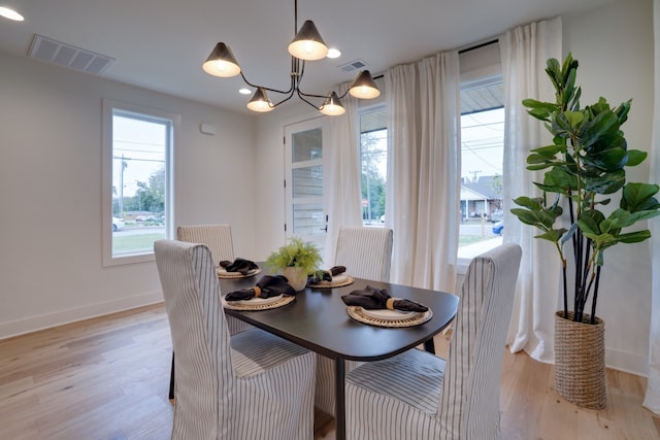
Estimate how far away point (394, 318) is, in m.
1.266
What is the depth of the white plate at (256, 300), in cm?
151.1
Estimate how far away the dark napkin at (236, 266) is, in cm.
218.4
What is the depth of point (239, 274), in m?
2.130
